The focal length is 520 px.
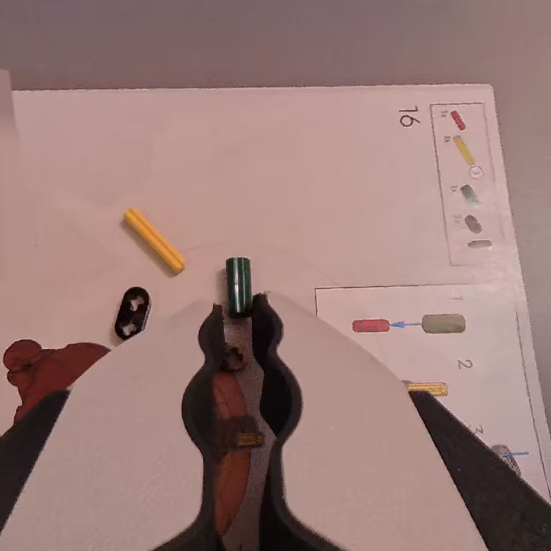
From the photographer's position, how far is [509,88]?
0.607 feet

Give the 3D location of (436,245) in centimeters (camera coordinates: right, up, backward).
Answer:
(4.7, 0.6, -16.2)

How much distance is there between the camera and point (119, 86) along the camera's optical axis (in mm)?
174

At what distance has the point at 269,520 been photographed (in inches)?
2.85

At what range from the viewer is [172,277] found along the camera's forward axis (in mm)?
151

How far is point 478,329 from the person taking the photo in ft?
0.502

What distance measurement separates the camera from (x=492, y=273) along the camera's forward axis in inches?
6.29

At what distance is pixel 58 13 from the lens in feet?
0.600

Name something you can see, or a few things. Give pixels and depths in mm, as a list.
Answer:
- booklet (298, 180): 166 mm

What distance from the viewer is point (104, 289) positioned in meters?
0.148
